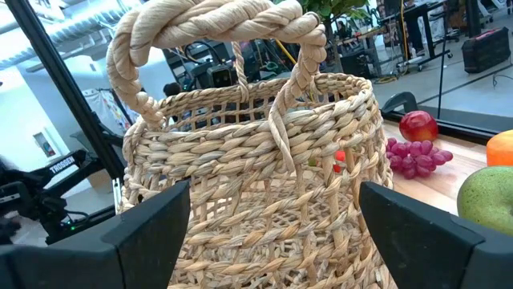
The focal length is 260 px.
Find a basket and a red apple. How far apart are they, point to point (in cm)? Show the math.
Basket: pixel (278, 236), depth ≈ 14.8 cm
Red apple: pixel (418, 124), depth ≈ 48.2 cm
Gap across the image ≈ 30.8 cm
Depth gap = 48.2 - 14.8 = 33.4 cm
Straight-line distance = √(gap across the image² + depth gap²) = √(30.8² + 33.4²) = 45.4 cm
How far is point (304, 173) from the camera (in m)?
0.155
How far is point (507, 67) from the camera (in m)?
2.948
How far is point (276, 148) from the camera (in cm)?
15.1
